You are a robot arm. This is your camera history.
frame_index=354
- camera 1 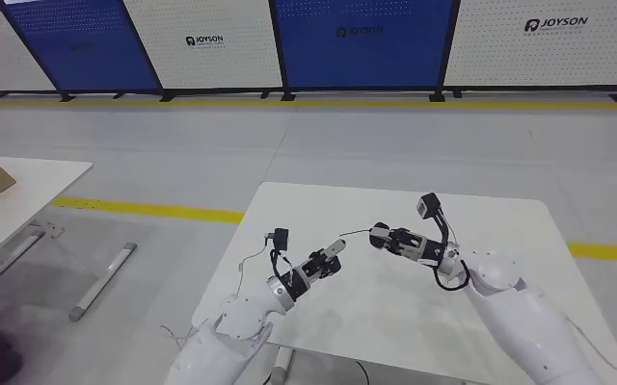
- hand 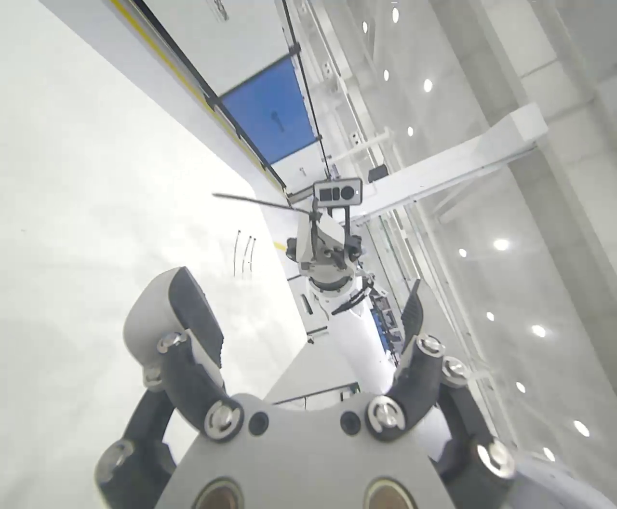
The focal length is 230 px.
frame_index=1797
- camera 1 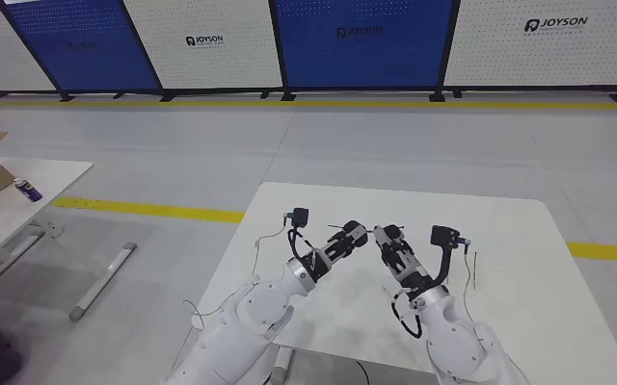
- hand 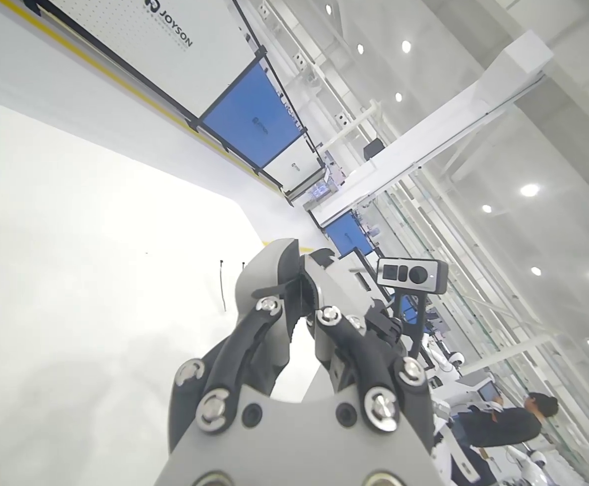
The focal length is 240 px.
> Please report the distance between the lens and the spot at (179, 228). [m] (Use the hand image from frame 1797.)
0.45m
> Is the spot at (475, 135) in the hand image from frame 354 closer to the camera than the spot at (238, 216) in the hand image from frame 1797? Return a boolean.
false
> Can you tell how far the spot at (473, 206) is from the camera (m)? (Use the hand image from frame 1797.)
3.84m
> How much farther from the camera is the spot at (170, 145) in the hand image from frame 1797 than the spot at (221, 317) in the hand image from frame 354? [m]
1.31m
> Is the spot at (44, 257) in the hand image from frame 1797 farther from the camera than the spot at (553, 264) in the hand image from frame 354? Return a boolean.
false
